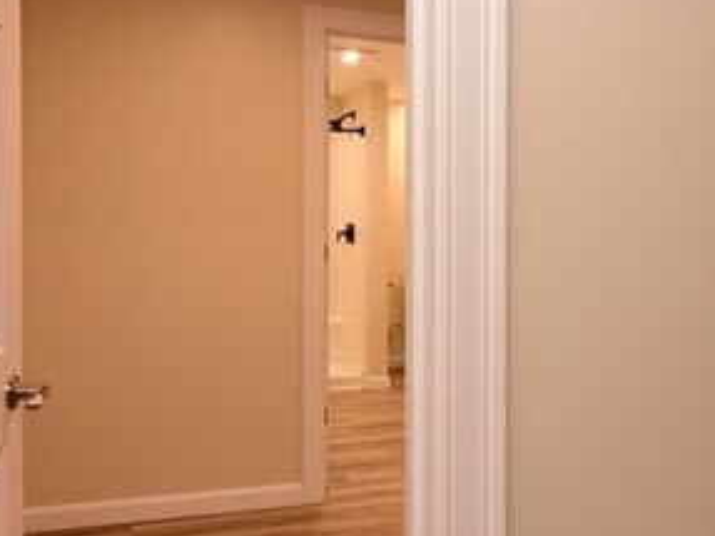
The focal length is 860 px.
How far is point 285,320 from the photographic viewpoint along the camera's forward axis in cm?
409

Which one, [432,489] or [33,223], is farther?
[33,223]

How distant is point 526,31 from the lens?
4.19 feet

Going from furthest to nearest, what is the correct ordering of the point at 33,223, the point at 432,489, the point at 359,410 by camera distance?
the point at 359,410 → the point at 33,223 → the point at 432,489

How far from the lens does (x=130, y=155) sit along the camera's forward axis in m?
3.91

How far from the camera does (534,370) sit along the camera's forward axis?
1.28m

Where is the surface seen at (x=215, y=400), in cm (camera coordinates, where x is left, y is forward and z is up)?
(64, 401, -61)

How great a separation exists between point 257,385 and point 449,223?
296 centimetres

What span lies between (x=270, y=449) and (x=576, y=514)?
2.89 m

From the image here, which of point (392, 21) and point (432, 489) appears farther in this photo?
point (392, 21)

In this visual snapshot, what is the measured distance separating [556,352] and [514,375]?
0.26ft

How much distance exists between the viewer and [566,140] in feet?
4.25

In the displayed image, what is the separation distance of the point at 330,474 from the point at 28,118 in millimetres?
2228

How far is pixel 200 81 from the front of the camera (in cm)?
399

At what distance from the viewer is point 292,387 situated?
4.10 meters

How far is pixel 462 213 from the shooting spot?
48.3 inches

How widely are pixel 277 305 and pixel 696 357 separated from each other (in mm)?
2873

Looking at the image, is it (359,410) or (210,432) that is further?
(359,410)

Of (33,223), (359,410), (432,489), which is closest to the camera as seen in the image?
(432,489)

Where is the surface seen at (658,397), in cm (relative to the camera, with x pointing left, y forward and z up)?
(-49, 134, -21)

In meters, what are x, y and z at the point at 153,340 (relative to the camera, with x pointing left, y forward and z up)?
(0.90, 3.95, -0.33)

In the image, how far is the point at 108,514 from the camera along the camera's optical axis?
12.7ft

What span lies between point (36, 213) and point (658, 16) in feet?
10.1
